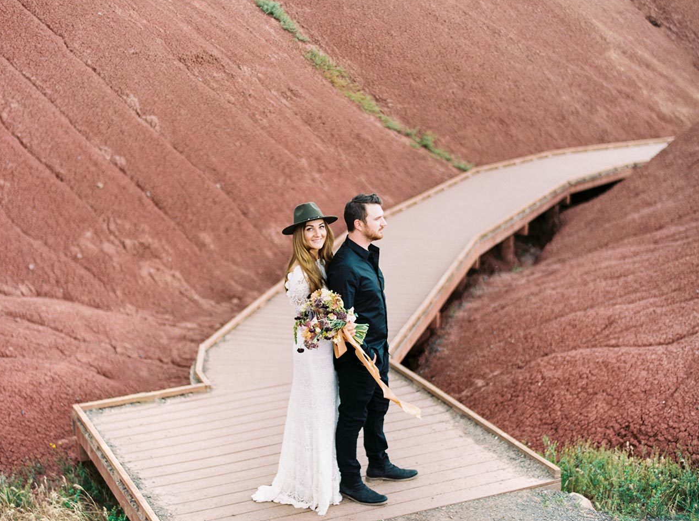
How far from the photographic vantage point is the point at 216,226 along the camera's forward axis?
13.8 metres

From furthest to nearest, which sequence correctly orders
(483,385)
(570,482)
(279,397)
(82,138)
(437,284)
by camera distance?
1. (82,138)
2. (437,284)
3. (483,385)
4. (279,397)
5. (570,482)

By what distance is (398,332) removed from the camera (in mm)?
9444

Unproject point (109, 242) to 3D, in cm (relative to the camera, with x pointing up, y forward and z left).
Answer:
(27, 1218, 373)

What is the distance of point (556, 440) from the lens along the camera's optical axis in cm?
775

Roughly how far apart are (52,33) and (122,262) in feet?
18.3

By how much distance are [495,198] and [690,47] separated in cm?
1869

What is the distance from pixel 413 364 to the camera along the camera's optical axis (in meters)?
11.1

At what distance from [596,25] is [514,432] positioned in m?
23.9

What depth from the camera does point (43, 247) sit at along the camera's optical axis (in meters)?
11.4

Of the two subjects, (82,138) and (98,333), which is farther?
(82,138)

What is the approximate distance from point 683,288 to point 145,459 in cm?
639

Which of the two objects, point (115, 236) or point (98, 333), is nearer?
point (98, 333)

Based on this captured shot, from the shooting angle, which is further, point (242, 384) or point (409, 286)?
point (409, 286)

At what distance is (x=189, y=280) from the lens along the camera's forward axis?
41.6 ft

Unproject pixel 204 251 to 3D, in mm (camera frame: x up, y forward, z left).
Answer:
(159, 13285, 2459)

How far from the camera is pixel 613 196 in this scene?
15.0m

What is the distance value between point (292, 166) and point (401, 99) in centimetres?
682

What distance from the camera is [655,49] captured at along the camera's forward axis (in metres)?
29.5

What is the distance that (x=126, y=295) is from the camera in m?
11.6

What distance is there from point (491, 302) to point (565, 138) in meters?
12.3

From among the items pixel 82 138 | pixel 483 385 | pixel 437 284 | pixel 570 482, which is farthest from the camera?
pixel 82 138

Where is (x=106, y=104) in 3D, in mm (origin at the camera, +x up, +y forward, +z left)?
(2829, 14176, 4403)
